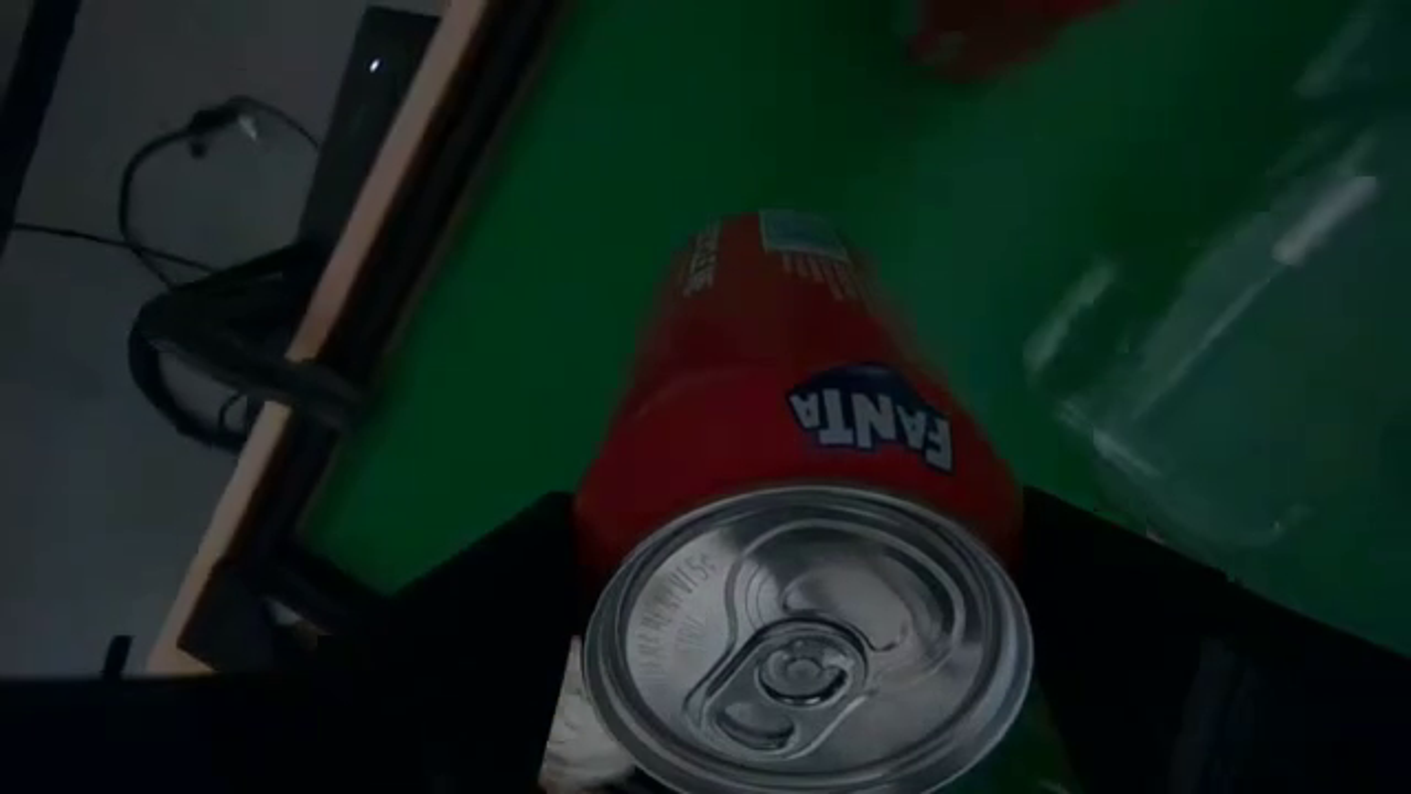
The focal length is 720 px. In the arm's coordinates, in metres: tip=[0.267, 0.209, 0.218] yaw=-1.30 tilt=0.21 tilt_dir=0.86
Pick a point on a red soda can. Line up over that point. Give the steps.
Red soda can: at (799, 578)
Spot straight below the gripper: (776, 528)
Error right in the picture ≈ 0.004 m
Error up in the picture ≈ 0.003 m
Picture right, in the arm's axes = (cos(yaw), sin(yaw)) = (cos(-1.30), sin(-1.30)) = (0.267, -0.964)
Picture up, in the arm's axes = (-sin(yaw), cos(yaw)) = (0.964, 0.267)
Move = error right × picture right + error up × picture up = 0.004 × (0.267, -0.964) + 0.003 × (0.964, 0.267) = (0.004, -0.003) m
New position = tip + move = (0.267, 0.209) + (0.004, -0.003) = (0.271, 0.206) m
Distance to move = √(0.004² + (-0.003)²) = 0.005 m
Lined up to begin with (within 0.02 m)? 0.005 < 0.02, so yes
